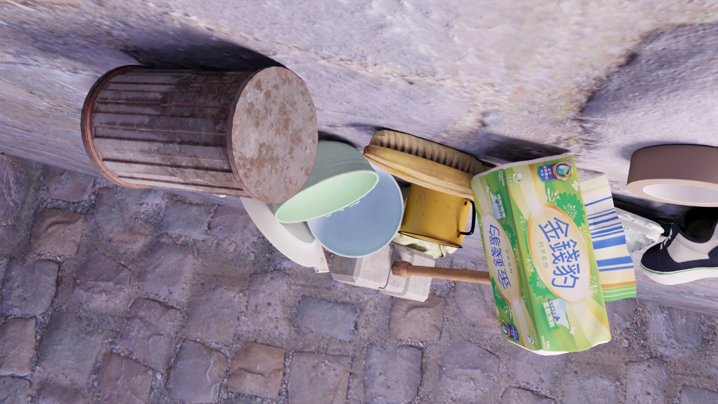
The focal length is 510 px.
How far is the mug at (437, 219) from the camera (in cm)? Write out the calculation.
Endpoints: (404, 208), (474, 226)
Actual size ≈ 10.9 cm
Size in pixels = √((474 - 404)² + (226 - 208)²) = 72 px
Depth = focal length × actual size / size in pixels = 510 × 10.9 / 72 = 77.2 cm
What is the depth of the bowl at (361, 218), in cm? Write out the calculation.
Endpoints: (323, 247), (397, 182)
Actual size ≈ 15.4 cm
Size in pixels = √((397 - 323)² + (247 - 182)²) = 98 px
Depth = focal length × actual size / size in pixels = 510 × 15.4 / 98 = 80.1 cm
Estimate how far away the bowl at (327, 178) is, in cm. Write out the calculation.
Endpoints: (341, 142), (282, 223)
Actual size ≈ 13.6 cm
Size in pixels = √((341 - 282)² + (223 - 142)²) = 100 px
Depth = focal length × actual size / size in pixels = 510 × 13.6 / 100 = 69.4 cm
